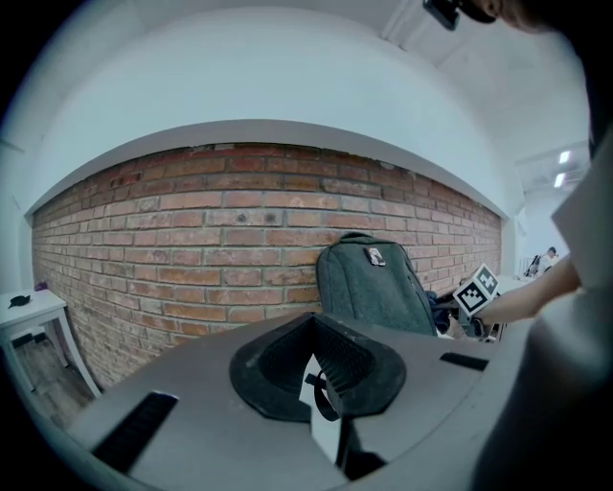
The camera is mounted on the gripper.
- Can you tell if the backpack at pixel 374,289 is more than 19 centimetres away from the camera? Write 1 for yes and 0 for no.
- 1
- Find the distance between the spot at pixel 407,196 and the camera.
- 52.0 centimetres
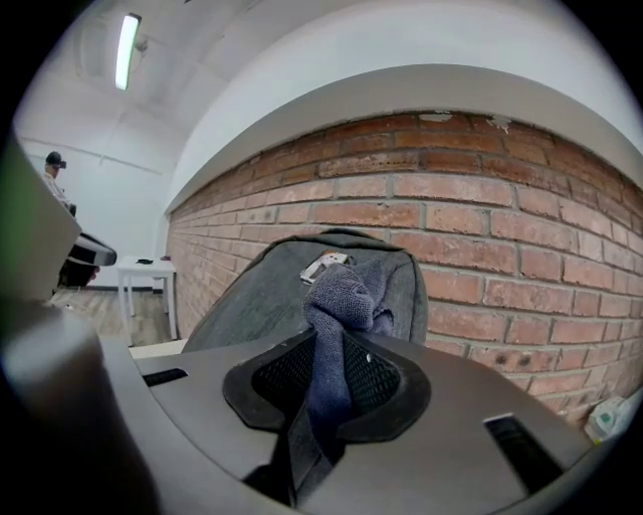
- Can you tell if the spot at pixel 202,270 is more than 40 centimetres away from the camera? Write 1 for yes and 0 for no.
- 1
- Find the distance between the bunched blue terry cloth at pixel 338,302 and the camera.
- 10.0 centimetres
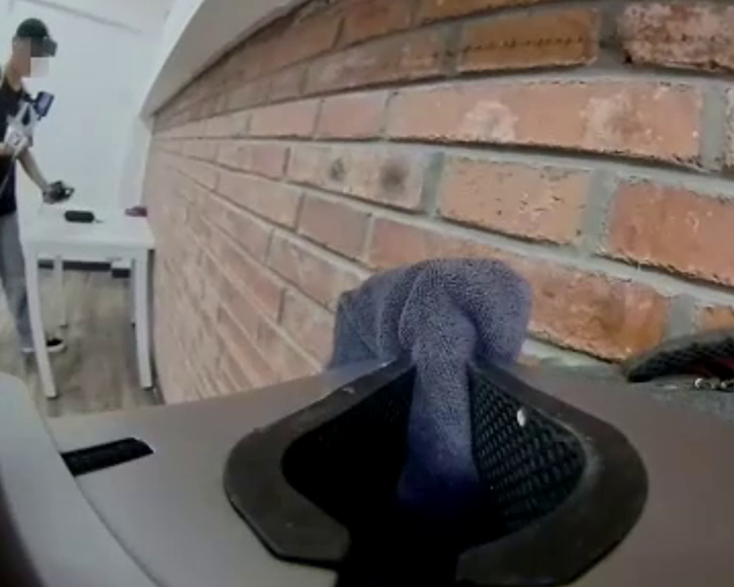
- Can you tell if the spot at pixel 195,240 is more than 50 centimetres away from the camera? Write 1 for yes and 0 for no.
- 1
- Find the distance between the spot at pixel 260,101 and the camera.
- 45.5 centimetres
